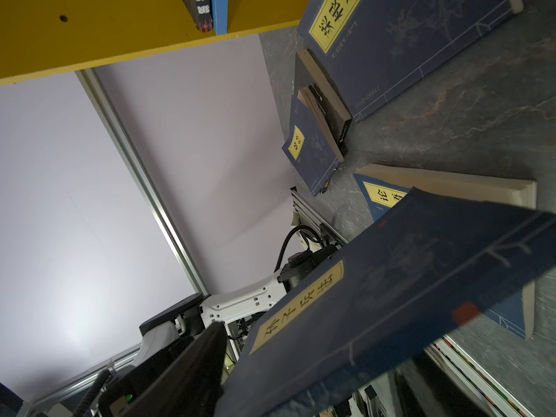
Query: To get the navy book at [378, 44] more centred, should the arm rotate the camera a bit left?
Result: no
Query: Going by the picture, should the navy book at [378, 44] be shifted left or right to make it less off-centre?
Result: left
